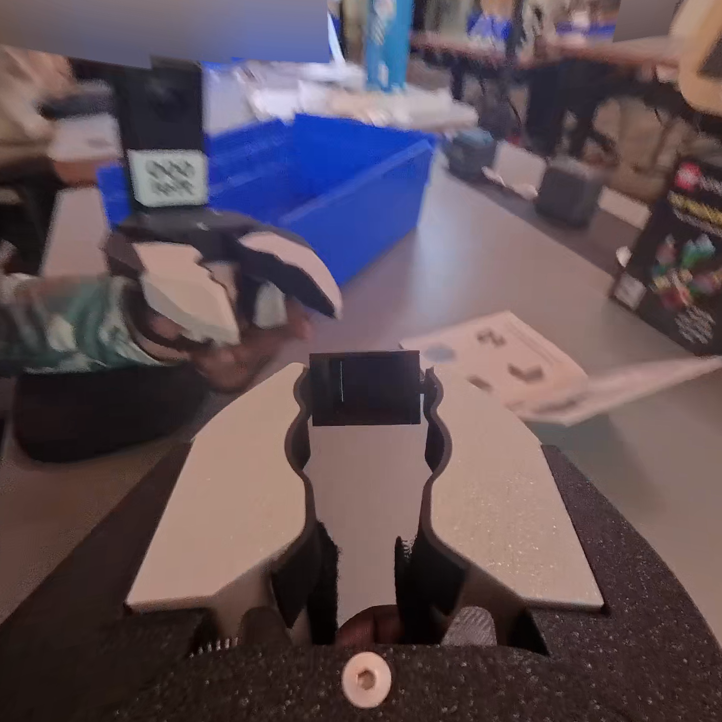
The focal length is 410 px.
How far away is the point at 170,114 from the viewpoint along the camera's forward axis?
23.2 centimetres

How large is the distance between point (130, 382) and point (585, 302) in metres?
0.413

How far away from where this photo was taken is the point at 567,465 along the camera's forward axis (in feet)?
0.280

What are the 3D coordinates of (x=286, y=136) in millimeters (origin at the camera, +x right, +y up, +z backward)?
(-94, 284, -561)

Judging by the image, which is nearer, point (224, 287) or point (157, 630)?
point (157, 630)

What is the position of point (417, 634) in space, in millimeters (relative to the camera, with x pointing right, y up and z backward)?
(28, -136, -192)

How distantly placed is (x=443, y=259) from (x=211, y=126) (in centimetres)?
55.4

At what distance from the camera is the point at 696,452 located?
0.272 metres

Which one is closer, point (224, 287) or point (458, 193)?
point (224, 287)

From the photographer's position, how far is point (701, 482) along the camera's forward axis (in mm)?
253

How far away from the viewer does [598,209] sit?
0.591m

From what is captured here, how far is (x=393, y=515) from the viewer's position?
240 millimetres

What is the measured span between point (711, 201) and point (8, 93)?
111.6 centimetres

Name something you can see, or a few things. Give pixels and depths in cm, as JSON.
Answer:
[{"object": "instruction sheet", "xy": [499, 366], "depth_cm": 34.0}, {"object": "bright blue plastic bin", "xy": [351, 191], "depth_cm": 36.5}]

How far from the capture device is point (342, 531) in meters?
0.233

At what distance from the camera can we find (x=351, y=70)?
1236 millimetres

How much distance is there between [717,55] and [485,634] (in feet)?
1.810
